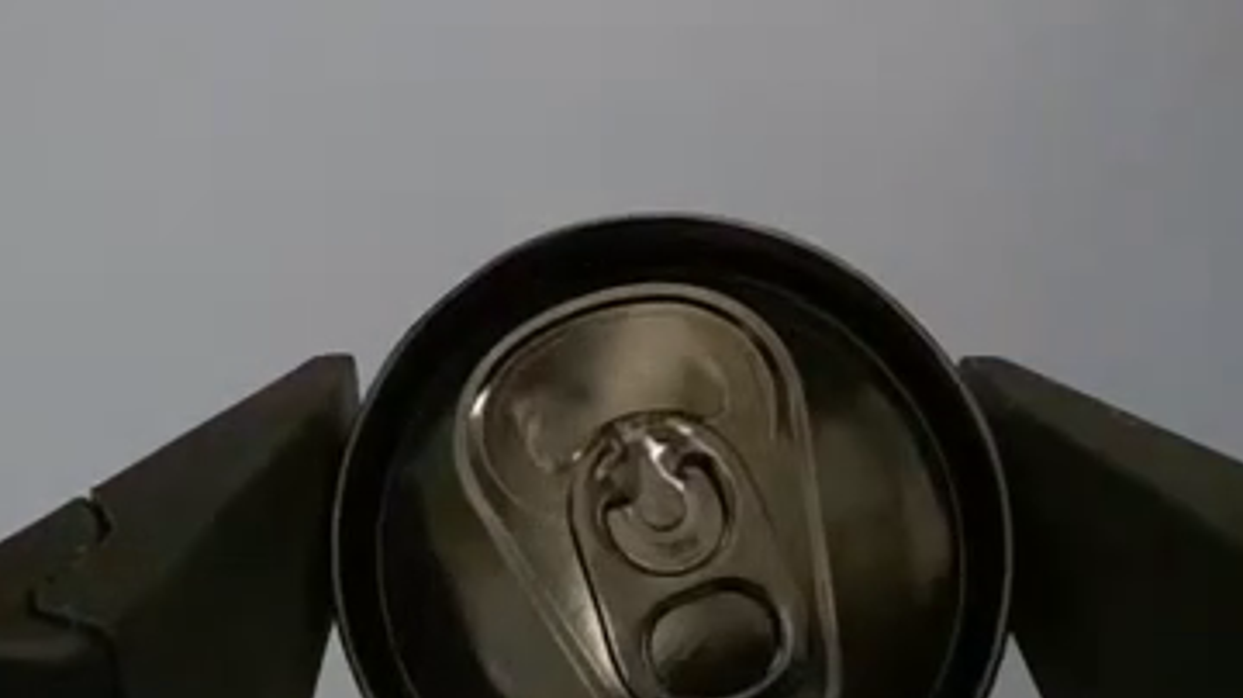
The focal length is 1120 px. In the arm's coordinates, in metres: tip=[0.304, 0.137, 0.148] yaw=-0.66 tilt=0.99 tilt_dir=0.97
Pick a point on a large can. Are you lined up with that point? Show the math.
Large can: pixel (671, 530)
Going straight down, the gripper lands at: (660, 411)
Error right in the picture ≈ 0.000 m
Error up in the picture ≈ -0.014 m
Picture right, in the arm's axes = (cos(yaw), sin(yaw)) = (cos(-0.66), sin(-0.66)) = (0.790, -0.613)
Picture up, in the arm's axes = (-sin(yaw), cos(yaw)) = (0.613, 0.790)
Move = error right × picture right + error up × picture up = 0.000 × (0.790, -0.613) + (-0.014) × (0.613, 0.790) = (-0.009, -0.011) m
New position = tip + move = (0.304, 0.137) + (-0.009, -0.011) = (0.295, 0.126) m
Length of the move = √((-0.009)² + (-0.011)²) = 0.014 m
Lined up (within 0.02 m)? 0.014 < 0.02, so yes
